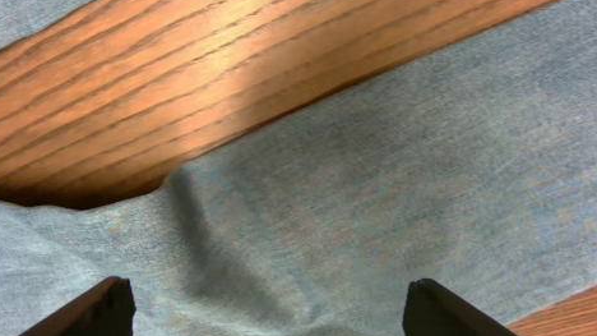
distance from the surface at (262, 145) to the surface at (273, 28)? Approx. 54 mm
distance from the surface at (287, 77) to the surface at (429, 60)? Approx. 64 mm
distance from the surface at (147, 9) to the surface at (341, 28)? Approx. 87 mm
